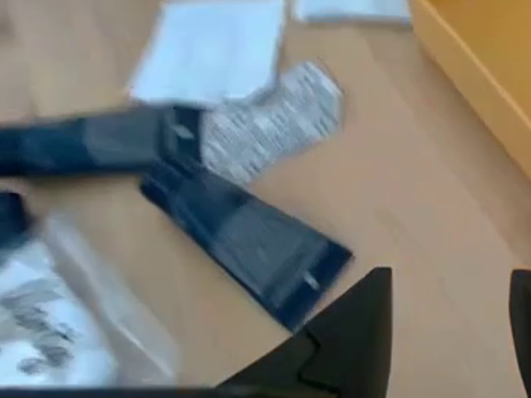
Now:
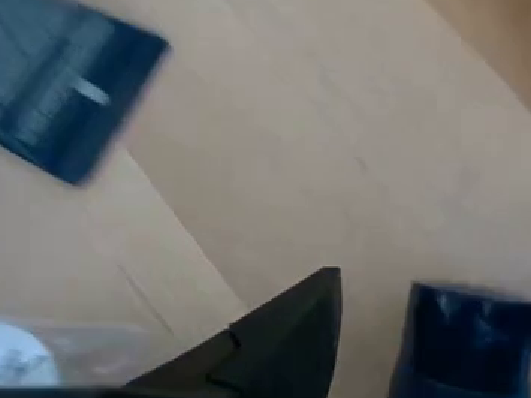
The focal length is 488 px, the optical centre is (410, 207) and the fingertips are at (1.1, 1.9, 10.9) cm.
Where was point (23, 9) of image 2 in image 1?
[288, 234]
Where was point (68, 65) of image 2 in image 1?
[302, 265]
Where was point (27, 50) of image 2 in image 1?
[284, 256]
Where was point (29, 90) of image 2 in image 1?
[281, 278]
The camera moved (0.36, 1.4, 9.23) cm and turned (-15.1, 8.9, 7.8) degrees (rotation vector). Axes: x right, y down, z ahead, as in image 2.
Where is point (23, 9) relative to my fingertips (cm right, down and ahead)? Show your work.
Same point in image 1: (288, 234)
Lens distortion: small
With the camera's turn undone = (288, 234) rotated by (15.1, -8.9, -7.8) degrees = (197, 125)
Parallax in x = 197 - 23 = 174 px
Pixels from centre = 197 - 410 = -213 px
Depth = (focal length × move right - pixels from centre × move ahead) / parallax = (488 × 0.36 - (-213) × 9.23) / 174 = (175.68 - (-1965.99)) / 174 = 2141.67 / 174 = 12.3 cm
Right of the camera ≈ -9.9 cm
Down from the camera ≈ -5.1 cm
From the fingertips = (right, down, depth) - fingertips = (-9.9, -5.1, 12.3) - (1.1, 1.9, 10.9) = (-11.0, -7.0, 1.4) cm
Between the fingers? no
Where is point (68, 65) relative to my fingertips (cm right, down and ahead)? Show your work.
Same point in image 1: (302, 265)
Lens distortion: small
With the camera's turn undone = (302, 265) rotated by (15.1, -8.9, -7.8) degrees = (219, 156)
Parallax in x = 219 - 68 = 151 px
Pixels from centre = 219 - 410 = -191 px
Depth = (focal length × move right - pixels from centre × move ahead) / parallax = (488 × 0.36 - (-191) × 9.23) / 151 = (175.68 - (-1762.93)) / 151 = 1938.61 / 151 = 12.8 cm
Right of the camera = (x - centre x) × depth / focal length = (68 - 410) × 12.8 / 488 = -9.0 cm
Down from the camera = (y - centre y) × depth / focal length = (65 - 207) × 12.8 / 488 = -3.7 cm
From the fingertips = (right, down, depth) - fingertips = (-9.0, -3.7, 12.8) - (1.1, 1.9, 10.9) = (-10.1, -5.6, 1.9) cm
Between the fingers? no
